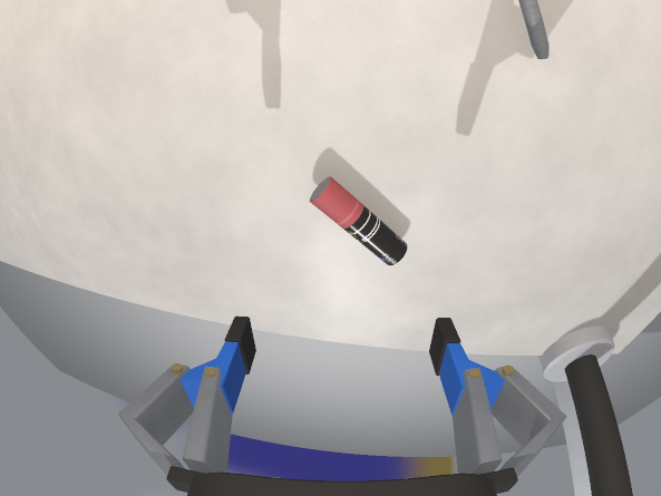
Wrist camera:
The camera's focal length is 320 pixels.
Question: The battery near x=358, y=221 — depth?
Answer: 178 millimeters

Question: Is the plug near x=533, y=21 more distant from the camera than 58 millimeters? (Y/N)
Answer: Y

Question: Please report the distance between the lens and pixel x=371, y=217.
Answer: 182 millimeters

